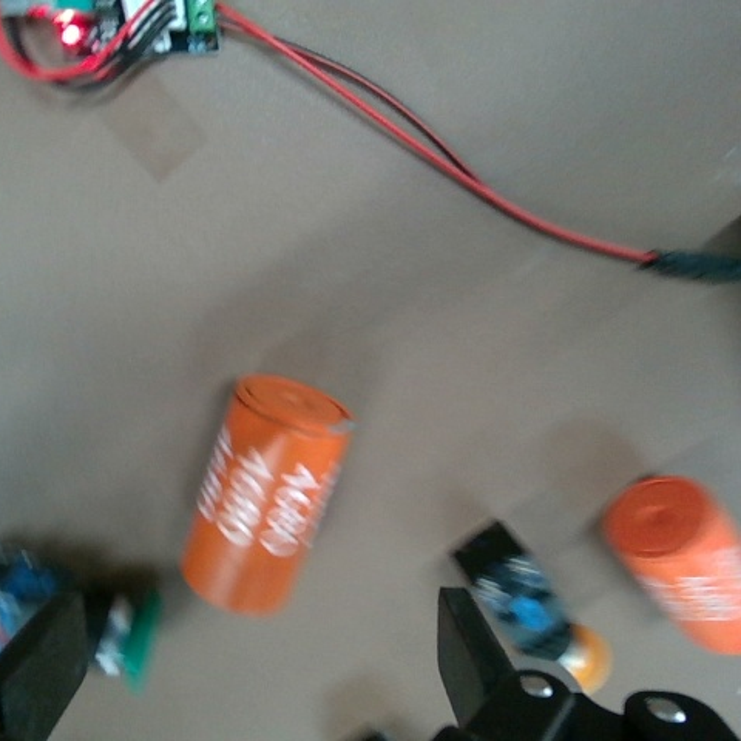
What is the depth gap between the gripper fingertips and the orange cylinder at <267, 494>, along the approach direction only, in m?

0.047 m

